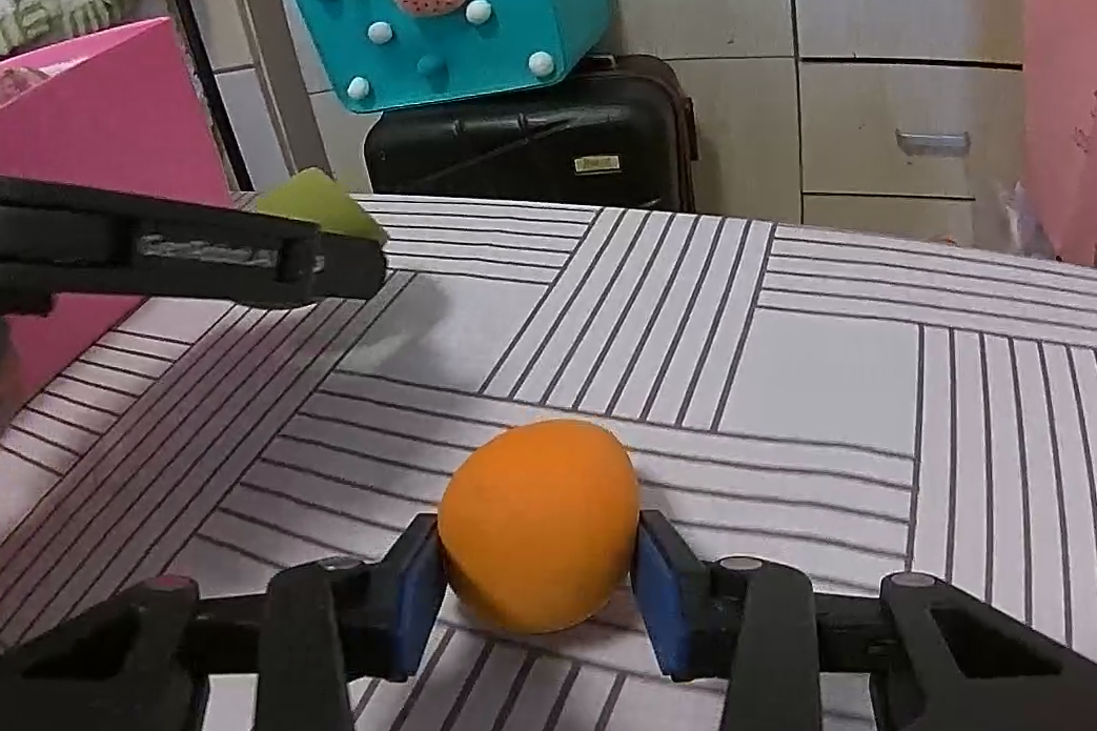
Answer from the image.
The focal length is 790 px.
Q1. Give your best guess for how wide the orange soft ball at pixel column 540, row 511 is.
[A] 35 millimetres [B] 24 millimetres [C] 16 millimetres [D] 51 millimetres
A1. A

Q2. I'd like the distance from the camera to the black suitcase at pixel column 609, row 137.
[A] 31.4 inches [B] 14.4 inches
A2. A

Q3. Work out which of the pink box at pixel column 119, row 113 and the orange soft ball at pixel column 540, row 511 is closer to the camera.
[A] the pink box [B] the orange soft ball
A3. B

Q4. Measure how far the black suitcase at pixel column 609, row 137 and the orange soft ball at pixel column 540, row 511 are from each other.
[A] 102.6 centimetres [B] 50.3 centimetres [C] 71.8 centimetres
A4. C

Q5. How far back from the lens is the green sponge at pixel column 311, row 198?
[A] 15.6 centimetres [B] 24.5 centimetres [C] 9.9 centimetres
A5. B

